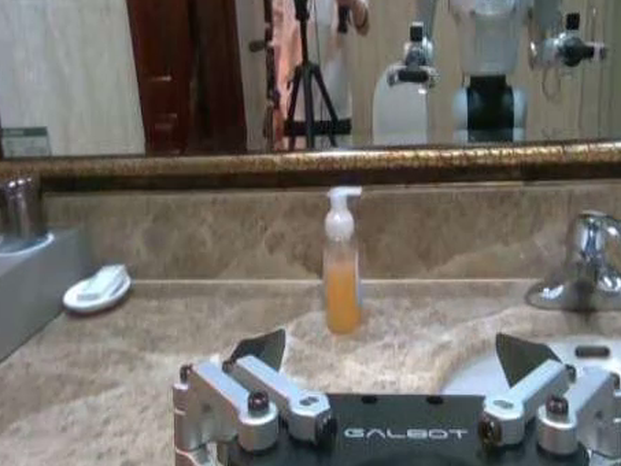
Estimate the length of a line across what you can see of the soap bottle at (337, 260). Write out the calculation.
True size ≈ 5.1 cm
Endpoints: (324, 260), (357, 261)
Apparent size = √((357 - 324)² + (261 - 260)²) = 33 px
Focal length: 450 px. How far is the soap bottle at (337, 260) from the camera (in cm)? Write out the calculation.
Depth = focal length · true size / apparent size = 450 · 5.1 / 33 = 69.5 cm
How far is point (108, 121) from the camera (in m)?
1.31
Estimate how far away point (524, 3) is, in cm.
76.7
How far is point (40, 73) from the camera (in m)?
1.08
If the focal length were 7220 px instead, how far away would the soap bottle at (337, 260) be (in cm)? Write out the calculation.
Depth = focal length · true size / apparent size = 7220 · 5.1 / 33 = 1115.8 cm
